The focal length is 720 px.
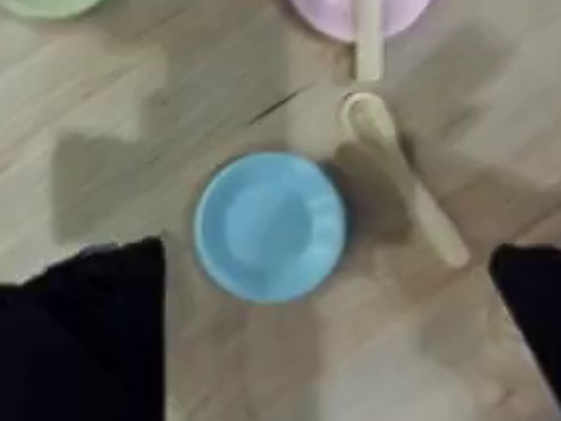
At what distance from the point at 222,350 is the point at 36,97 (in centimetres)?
16.6

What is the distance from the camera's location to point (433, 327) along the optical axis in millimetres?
415

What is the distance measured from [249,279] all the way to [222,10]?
140mm

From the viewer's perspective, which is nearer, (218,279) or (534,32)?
(218,279)

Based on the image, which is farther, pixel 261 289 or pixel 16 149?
pixel 261 289

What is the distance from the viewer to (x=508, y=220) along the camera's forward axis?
0.416m

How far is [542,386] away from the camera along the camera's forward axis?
434 mm

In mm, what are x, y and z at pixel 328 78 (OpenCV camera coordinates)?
(24, -69, 384)

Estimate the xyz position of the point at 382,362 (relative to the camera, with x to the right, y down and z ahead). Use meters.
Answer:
(0.055, 0.084, 0.411)

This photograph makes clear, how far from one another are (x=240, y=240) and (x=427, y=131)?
0.379 feet

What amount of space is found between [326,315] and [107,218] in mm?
130

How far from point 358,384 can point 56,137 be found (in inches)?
8.37

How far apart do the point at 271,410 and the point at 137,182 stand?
0.146 meters

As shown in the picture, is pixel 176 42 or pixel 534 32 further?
pixel 534 32

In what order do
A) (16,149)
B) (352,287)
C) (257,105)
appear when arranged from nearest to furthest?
(16,149)
(257,105)
(352,287)

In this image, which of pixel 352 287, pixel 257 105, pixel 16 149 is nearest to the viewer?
pixel 16 149

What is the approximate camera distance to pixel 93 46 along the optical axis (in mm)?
355

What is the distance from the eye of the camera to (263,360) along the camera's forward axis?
15.59 inches

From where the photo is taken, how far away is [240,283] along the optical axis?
0.378 metres

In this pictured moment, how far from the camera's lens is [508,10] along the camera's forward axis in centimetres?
40.1

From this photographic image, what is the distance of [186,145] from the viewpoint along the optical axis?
14.64 inches

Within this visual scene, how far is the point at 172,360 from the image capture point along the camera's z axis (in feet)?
1.261

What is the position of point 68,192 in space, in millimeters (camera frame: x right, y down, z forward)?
(-110, -9, 361)
